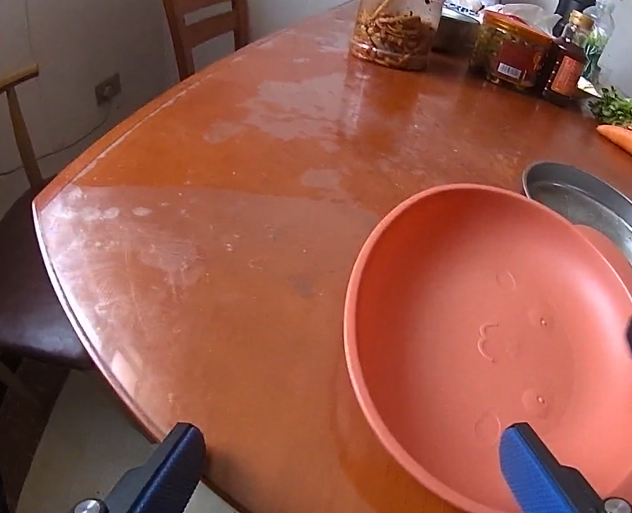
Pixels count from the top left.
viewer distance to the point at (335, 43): 47.3 cm.
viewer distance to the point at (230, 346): 14.2 cm.
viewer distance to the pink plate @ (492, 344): 14.6 cm.
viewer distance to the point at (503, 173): 26.5 cm.
